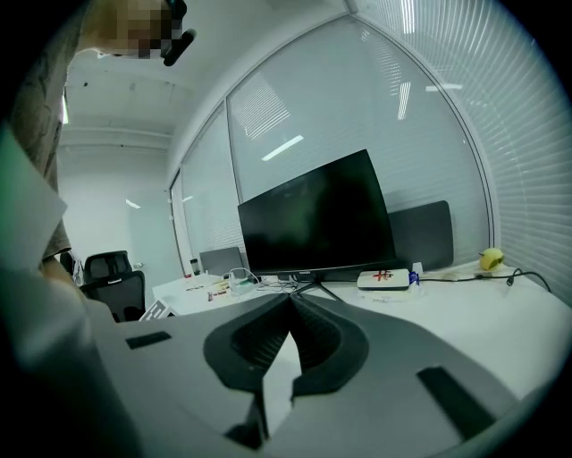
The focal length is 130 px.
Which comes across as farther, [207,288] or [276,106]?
[207,288]

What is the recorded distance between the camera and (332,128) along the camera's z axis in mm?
520

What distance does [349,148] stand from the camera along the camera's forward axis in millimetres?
500

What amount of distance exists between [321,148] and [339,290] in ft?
2.013

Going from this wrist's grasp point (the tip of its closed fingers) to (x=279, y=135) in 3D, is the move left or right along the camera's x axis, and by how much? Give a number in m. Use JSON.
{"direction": "left", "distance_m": 0.046}

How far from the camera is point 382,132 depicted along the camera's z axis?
1.354 ft

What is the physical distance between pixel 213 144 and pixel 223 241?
36.34 inches

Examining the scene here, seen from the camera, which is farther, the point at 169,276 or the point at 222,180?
the point at 169,276

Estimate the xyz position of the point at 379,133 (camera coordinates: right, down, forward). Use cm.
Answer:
(36.8, -37.9, 42.1)

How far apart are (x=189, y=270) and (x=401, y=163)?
2.736 meters

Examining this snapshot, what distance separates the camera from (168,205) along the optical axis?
214.2cm

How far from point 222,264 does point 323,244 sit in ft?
3.120

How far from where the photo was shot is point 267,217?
56.7 cm

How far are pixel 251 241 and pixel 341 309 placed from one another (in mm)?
594

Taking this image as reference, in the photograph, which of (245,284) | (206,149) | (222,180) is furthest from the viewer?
(206,149)

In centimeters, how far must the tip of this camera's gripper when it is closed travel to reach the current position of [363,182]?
40.0

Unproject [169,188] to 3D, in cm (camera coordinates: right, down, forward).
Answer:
(-239.2, -78.3, 213.6)

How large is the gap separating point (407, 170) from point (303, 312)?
60.0 cm

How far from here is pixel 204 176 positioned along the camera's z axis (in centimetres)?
119.0

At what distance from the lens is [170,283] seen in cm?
116.7

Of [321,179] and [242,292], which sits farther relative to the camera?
[242,292]

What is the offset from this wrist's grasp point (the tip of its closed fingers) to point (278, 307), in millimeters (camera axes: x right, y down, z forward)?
(0, 4, -18)

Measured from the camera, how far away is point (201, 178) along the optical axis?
4.029 ft

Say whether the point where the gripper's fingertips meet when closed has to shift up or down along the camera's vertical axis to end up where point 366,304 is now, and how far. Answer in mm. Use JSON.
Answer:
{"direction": "down", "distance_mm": 184}

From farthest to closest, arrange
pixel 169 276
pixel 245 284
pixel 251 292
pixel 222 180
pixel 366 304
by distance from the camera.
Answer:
1. pixel 169 276
2. pixel 222 180
3. pixel 245 284
4. pixel 251 292
5. pixel 366 304

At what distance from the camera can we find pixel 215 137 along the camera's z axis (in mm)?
1046

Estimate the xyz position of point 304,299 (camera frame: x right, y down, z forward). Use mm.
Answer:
(12, 53, 93)
